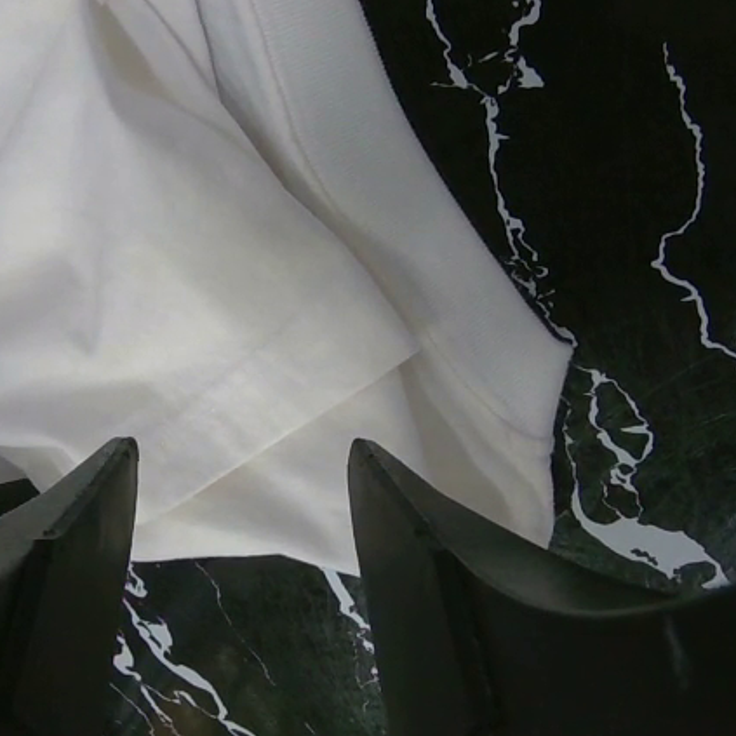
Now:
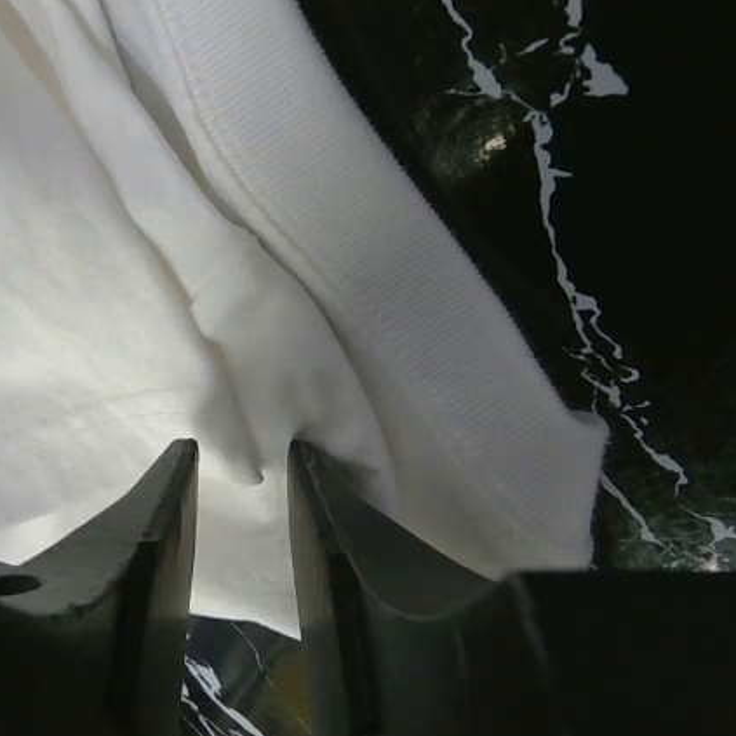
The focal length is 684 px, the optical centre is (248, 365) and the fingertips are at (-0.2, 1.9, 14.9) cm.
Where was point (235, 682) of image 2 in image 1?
[190, 635]
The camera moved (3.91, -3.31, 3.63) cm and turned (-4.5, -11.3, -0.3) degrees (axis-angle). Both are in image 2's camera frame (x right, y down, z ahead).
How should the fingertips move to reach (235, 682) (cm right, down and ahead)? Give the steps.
Match in image 1: (190, 635)
Lens distortion: small
With the camera's turn undone = (190, 635) rotated by (4.5, 11.3, 0.3) degrees = (324, 575)
Disparity in y = 575 - 682 = -107 px
Pixels from centre = 575 - 365 = 210 px
Depth = (focal length * move down - pixels from centre * move ahead) / disparity = (684 * (-3.31) - 210 * 3.63) / (-107) = (-2264.04 - 762.3) / (-107) = -3026.34 / (-107) = 28.3 cm
Right of the camera = (x - centre x) * depth / focal length = (235 - 248) * 28.3 / 684 = -0.5 cm
Down from the camera = (y - centre y) * depth / focal length = (682 - 365) * 28.3 / 684 = 13.1 cm
From the fingertips = (right, down, depth) - fingertips = (-0.5, 13.1, 28.3) - (-0.2, 1.9, 14.9) = (-0.3, 11.2, 13.4) cm
Between the fingers? no
